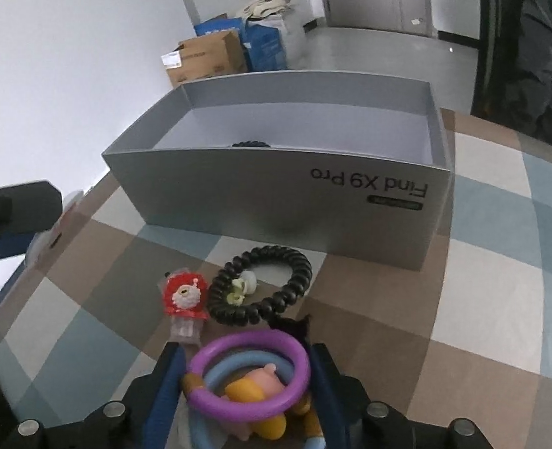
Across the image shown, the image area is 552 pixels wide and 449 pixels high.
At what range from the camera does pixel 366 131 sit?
0.653 ft

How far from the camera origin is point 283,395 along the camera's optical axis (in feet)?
0.294

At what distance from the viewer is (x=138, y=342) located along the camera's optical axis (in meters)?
0.141

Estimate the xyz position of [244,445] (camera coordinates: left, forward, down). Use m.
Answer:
(0.011, 0.100, 0.089)

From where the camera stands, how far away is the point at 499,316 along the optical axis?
0.117m

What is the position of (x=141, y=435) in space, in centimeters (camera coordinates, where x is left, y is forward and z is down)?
(3.3, 5.7, 5.2)

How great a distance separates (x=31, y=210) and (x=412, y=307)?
16.4cm

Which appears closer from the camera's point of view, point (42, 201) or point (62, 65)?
point (42, 201)

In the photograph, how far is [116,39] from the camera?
2.785ft

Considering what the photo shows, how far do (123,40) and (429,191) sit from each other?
3.891 feet

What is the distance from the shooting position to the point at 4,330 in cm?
16.0

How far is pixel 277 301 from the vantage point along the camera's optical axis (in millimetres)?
130

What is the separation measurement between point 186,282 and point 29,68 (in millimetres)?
999

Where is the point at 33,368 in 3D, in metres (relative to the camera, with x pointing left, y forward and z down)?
(0.158, 0.135, 0.088)

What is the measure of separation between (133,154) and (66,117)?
0.945 m

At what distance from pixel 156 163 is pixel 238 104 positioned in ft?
0.315

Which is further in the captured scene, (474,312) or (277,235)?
(277,235)

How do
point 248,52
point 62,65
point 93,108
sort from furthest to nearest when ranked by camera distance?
point 248,52
point 93,108
point 62,65

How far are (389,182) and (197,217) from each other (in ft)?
0.363

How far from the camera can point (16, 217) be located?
3.03 inches

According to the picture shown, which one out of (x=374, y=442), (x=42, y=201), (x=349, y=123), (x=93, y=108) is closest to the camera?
(x=374, y=442)

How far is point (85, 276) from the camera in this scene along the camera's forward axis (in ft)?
0.593

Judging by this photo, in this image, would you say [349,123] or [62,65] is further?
[62,65]
